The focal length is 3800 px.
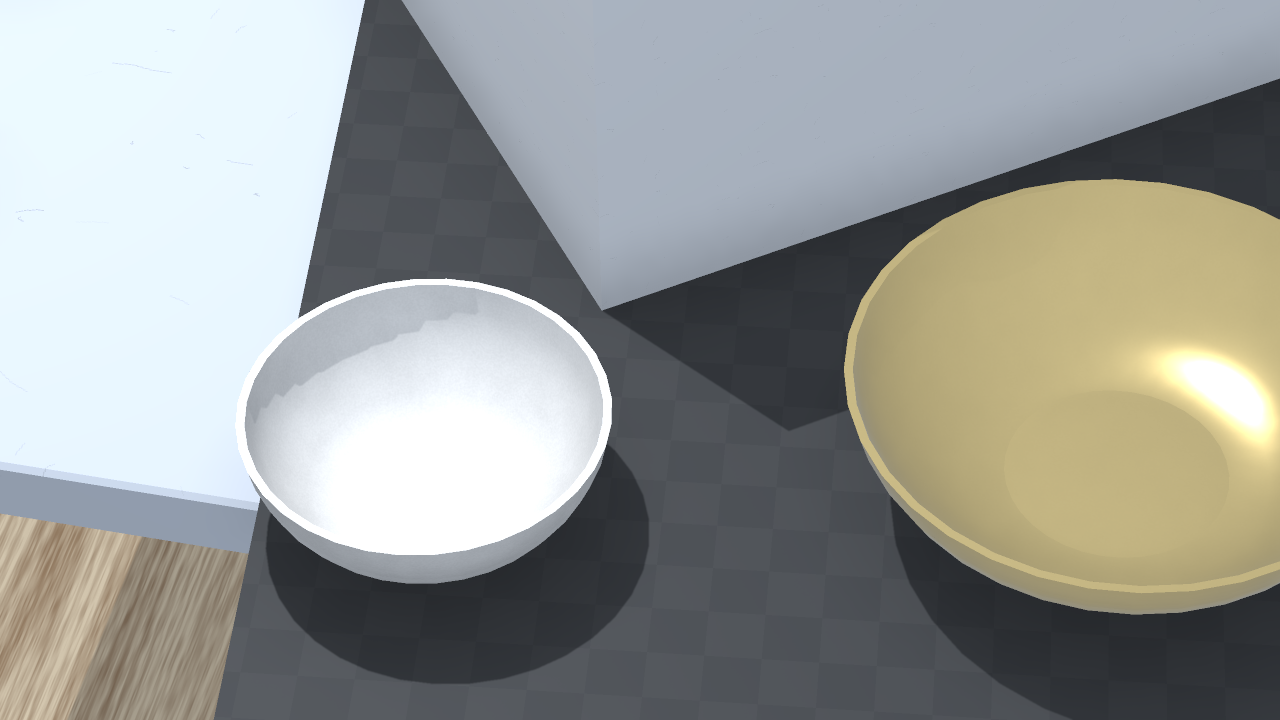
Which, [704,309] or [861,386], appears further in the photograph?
[704,309]

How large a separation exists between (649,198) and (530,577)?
0.485ft

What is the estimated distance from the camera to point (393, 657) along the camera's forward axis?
1.26 metres

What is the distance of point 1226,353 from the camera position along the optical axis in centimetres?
133.4

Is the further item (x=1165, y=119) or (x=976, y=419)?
(x=1165, y=119)

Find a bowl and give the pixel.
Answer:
[1084, 393]

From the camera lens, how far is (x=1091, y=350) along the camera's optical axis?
4.406ft

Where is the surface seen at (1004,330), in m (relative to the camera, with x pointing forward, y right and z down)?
(1.339, 0.128, -0.010)

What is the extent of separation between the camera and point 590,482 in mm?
1260

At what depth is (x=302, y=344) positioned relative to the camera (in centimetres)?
130.6

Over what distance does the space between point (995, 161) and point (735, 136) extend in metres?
0.12

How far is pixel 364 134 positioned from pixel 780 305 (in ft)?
0.59

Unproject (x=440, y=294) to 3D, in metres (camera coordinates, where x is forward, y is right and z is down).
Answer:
(1.318, -0.069, -0.023)

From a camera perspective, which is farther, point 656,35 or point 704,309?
point 704,309

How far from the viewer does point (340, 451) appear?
131.5 centimetres

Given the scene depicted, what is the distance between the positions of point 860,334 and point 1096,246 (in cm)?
10.7

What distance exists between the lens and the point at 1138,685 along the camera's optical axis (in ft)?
4.10

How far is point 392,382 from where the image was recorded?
1.33 m
